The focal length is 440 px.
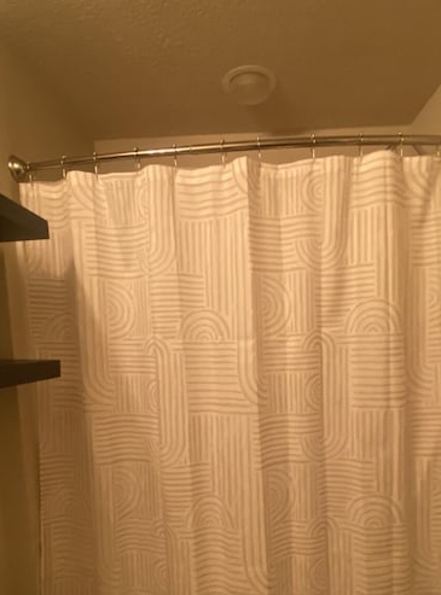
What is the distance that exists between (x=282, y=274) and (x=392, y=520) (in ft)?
2.55

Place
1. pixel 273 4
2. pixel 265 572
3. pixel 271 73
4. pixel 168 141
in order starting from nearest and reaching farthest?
pixel 265 572 < pixel 273 4 < pixel 271 73 < pixel 168 141

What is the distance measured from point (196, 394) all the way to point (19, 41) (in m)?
1.18

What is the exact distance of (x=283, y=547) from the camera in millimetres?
1195

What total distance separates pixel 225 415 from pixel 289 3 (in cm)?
115

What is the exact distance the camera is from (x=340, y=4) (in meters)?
1.39

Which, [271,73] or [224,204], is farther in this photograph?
[271,73]

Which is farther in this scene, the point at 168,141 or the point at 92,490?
the point at 168,141

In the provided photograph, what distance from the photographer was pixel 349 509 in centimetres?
119

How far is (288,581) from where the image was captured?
1191 millimetres

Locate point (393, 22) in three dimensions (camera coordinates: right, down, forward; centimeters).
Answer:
(51, -78, 147)

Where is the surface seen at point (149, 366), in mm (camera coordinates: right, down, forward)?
(-205, 209, 1278)

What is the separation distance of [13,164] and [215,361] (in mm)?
809

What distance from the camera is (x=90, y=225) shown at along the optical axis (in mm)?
1354

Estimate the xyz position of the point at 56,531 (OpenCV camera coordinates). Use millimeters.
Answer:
(-504, 719, 1264)

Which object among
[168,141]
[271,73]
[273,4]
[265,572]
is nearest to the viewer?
[265,572]

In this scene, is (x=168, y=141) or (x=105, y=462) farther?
(x=168, y=141)

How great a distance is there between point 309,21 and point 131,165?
0.99m

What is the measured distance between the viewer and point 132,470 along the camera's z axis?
1.25 metres

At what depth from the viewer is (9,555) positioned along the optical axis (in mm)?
1227

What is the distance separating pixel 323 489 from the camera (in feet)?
3.99

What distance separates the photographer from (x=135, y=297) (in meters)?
1.31

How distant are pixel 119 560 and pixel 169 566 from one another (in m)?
0.16
